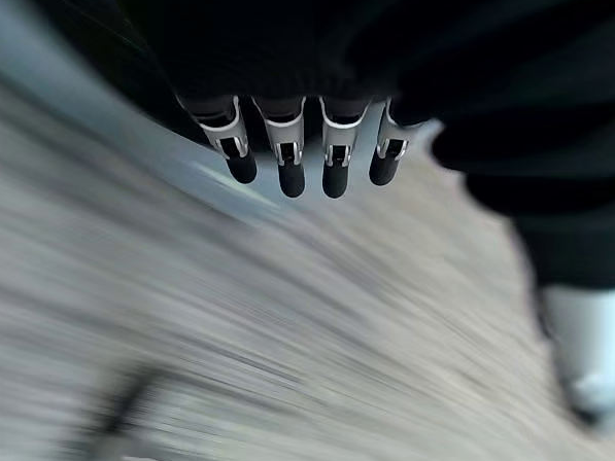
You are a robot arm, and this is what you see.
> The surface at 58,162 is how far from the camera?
533 millimetres
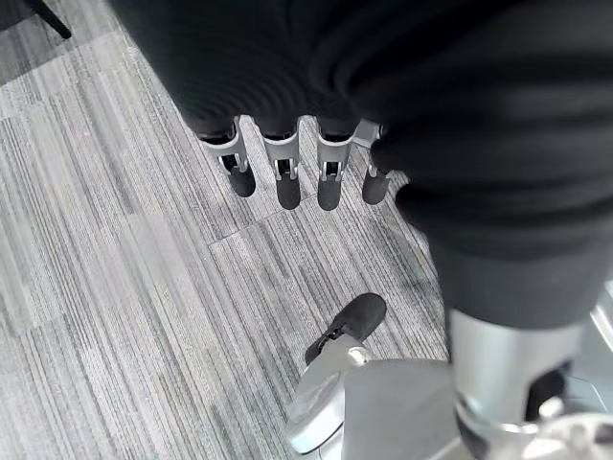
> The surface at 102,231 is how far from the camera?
623 millimetres
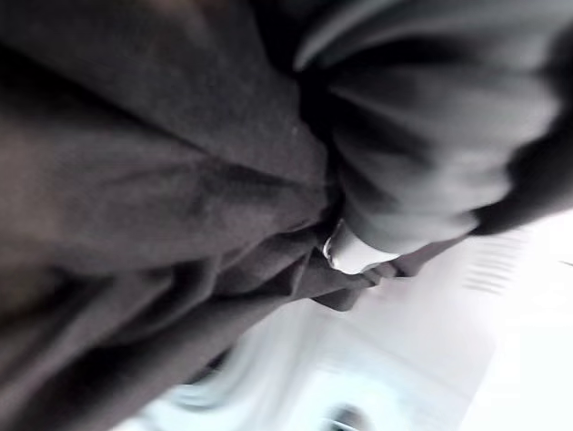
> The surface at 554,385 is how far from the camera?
202 millimetres
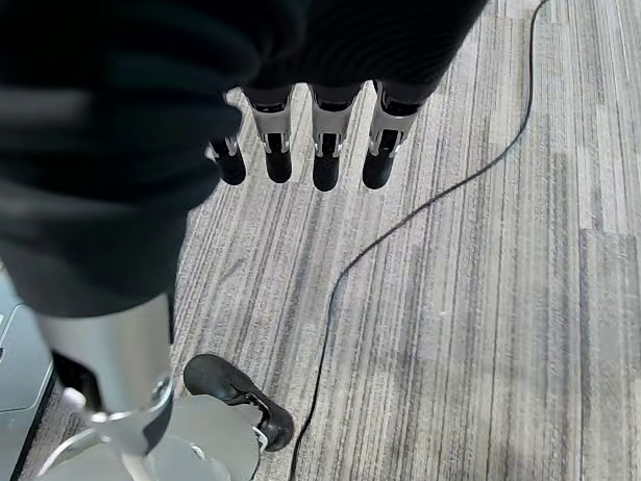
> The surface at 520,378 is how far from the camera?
486 millimetres
